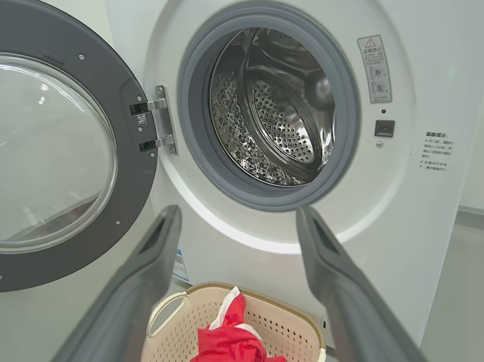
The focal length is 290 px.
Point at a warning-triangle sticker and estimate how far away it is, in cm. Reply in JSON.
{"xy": [374, 68], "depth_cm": 34.2}
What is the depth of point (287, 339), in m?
0.526
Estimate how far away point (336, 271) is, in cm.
7.7
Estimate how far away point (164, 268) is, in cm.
8.4
